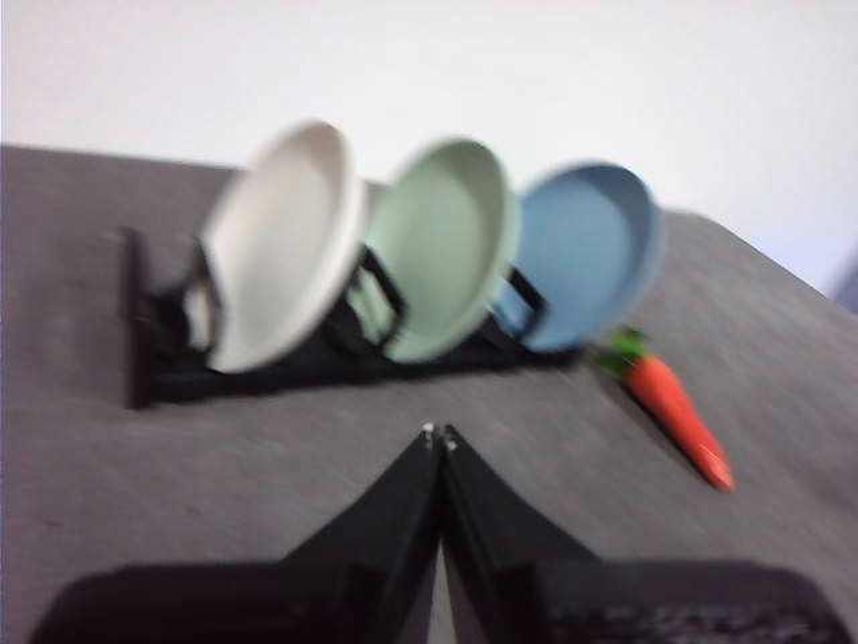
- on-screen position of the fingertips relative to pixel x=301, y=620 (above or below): Above.
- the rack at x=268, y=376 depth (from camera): 45.5 cm.
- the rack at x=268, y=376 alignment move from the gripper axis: 12.7 cm to the left and 12.5 cm down.
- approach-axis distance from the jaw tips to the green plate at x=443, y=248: 39.8 cm.
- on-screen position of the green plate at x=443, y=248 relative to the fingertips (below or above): Above.
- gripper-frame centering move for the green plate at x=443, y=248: 0.4 cm to the right and 5.2 cm down.
